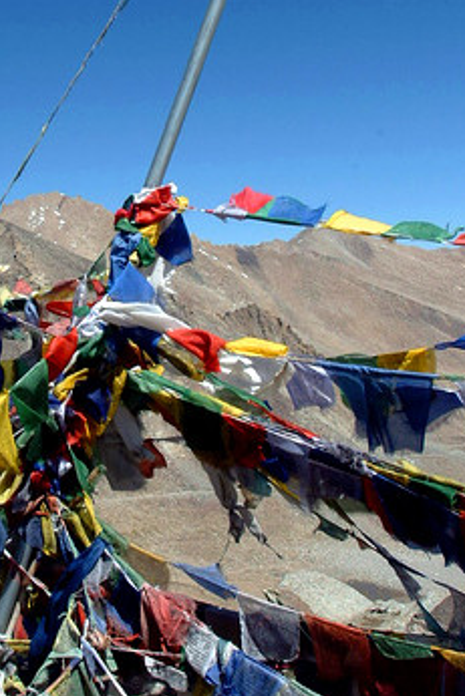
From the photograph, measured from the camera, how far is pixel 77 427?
6145 mm

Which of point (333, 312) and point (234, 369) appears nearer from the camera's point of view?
point (234, 369)

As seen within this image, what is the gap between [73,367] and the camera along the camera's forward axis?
19.5ft

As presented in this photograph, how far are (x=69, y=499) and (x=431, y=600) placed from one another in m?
8.13

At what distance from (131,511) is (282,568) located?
4.12 meters

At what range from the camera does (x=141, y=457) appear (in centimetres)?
721

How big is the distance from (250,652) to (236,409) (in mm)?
1783

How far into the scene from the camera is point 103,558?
21.4 feet

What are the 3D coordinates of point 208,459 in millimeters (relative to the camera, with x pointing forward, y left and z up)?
(6086, 185, -784)

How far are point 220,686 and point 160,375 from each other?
2.21 m

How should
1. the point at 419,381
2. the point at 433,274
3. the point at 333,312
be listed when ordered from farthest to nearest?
1. the point at 433,274
2. the point at 333,312
3. the point at 419,381

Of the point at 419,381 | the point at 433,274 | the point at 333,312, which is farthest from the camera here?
the point at 433,274

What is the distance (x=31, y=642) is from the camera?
20.9 feet

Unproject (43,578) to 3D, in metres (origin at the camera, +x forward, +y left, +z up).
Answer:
(6.91, 1.55, -1.86)

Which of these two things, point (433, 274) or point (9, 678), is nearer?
point (9, 678)

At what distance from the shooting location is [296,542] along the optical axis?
1838 centimetres

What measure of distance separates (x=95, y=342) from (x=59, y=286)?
1.94 metres

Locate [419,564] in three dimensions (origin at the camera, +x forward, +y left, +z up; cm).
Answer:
(1719, -354, -410)

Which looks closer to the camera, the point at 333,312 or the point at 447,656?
the point at 447,656

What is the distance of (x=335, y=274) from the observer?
63.9 meters

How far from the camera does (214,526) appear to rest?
1866 cm

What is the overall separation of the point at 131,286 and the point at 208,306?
127ft

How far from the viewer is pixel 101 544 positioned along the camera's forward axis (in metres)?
6.14
